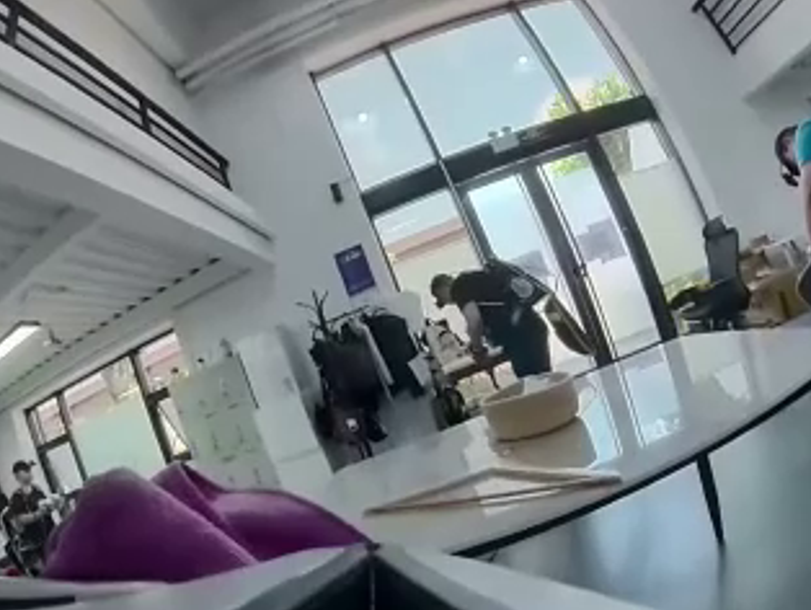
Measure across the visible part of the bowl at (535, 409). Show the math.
Real span ~ 19.6 cm
Edges: (487, 419), (576, 395)
Apparent span = sqrt((576 - 487)**2 + (419 - 395)**2) = 92 px
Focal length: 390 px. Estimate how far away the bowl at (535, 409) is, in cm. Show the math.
Depth = focal length * real span / apparent span = 390 * 19.6 / 92 = 83.1 cm
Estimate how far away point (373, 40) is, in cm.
389.0
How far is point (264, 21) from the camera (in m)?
3.545
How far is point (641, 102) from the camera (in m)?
3.475
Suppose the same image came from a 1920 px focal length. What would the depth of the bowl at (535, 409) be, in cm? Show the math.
Depth = focal length * real span / apparent span = 1920 * 19.6 / 92 = 409.0 cm
